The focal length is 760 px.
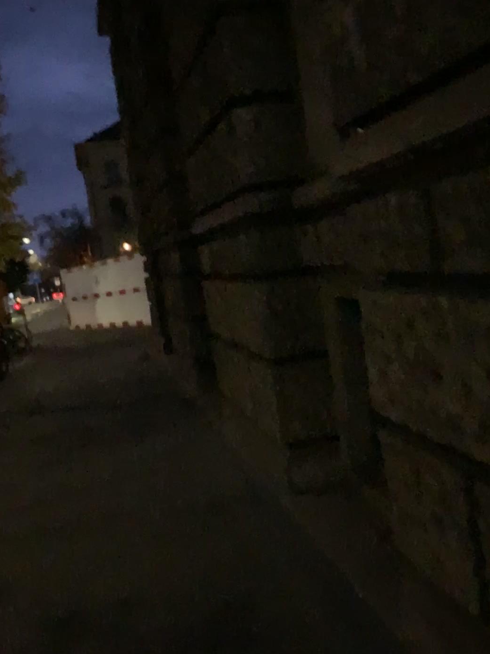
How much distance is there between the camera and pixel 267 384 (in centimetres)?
451

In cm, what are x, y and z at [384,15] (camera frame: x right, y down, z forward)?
(39, -87, 206)

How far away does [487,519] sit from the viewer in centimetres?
202

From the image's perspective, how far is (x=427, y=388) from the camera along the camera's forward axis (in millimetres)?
2278

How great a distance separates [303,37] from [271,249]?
1.24 m

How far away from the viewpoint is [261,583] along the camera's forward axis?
342cm

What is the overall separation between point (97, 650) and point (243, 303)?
2342mm

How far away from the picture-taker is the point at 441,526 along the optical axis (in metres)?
2.33

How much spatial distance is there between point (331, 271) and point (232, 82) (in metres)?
1.25

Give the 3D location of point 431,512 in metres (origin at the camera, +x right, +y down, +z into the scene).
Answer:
(0.59, 0.58, 2.40)

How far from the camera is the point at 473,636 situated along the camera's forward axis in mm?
2257

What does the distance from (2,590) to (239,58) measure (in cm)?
308

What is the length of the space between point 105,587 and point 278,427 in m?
1.32

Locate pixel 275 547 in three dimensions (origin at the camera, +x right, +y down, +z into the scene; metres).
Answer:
(0.15, 1.08, 3.77)

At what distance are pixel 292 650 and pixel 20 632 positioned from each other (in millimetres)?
1277

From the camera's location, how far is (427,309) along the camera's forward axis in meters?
2.20

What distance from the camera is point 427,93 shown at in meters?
1.92

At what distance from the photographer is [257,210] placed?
177 inches
